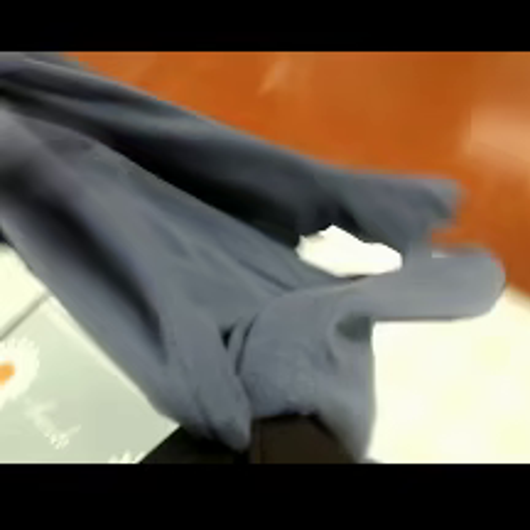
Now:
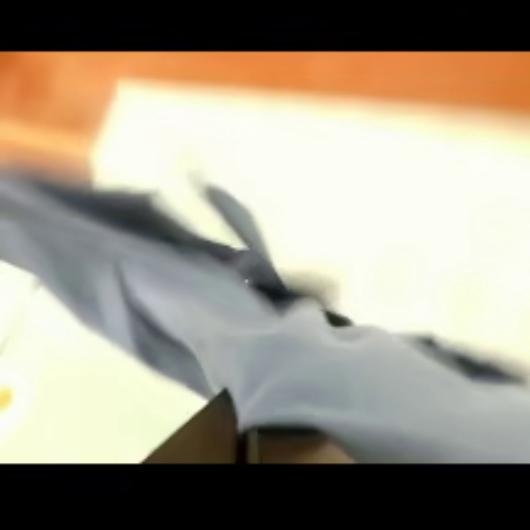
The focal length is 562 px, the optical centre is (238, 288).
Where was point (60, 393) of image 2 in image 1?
[61, 377]
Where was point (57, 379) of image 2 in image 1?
[61, 363]
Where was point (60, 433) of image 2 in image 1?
[52, 413]
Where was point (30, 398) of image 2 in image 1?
[28, 375]
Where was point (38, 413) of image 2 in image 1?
[33, 390]
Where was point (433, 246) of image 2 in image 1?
[440, 338]
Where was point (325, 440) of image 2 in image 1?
on the gripper
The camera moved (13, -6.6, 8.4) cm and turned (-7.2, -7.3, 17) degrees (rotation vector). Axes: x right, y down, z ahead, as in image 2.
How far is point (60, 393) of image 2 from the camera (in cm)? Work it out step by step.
Match in image 1: (61, 377)
Lens distortion: small
With the camera's turn undone = (61, 377) rotated by (7.2, 7.3, -17) degrees = (160, 340)
Shift in x = 160 − 60 = 100 px
Pixels from centre = 160 − 238 = -78 px
Depth = (focal length × move right − pixels from centre × move ahead) ÷ shift = (562 × 13 − (-78) × 8.4) ÷ 100 = (7306 − (-655.2)) ÷ 100 = 7961.2 ÷ 100 = 79.6 cm
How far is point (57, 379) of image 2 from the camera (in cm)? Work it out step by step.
Match in image 1: (61, 363)
Lens distortion: small
With the camera's turn undone = (61, 363) rotated by (7.2, 7.3, -17) degrees = (156, 328)
Shift in x = 156 − 57 = 99 px
Pixels from centre = 156 − 238 = -82 px
Depth = (focal length × move right − pixels from centre × move ahead) ÷ shift = (562 × 13 − (-82) × 8.4) ÷ 99 = (7306 − (-688.8)) ÷ 99 = 7994.8 ÷ 99 = 80.8 cm
